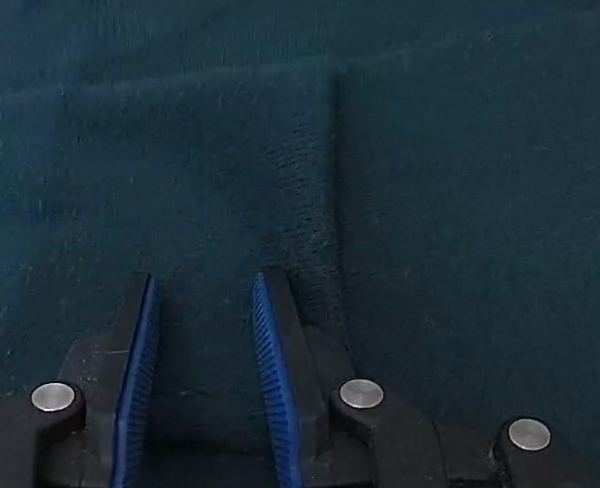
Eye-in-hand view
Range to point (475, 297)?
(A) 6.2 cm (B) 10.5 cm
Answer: (B) 10.5 cm
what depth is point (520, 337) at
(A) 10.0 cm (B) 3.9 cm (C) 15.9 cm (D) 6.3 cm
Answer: (A) 10.0 cm
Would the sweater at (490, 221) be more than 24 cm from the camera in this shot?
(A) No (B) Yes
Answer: (A) No
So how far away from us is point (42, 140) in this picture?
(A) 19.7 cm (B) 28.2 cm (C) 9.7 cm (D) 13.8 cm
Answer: (D) 13.8 cm
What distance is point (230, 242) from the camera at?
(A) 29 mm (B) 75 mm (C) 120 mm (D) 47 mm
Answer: (C) 120 mm
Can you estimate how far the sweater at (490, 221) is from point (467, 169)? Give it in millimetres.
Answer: 13 mm
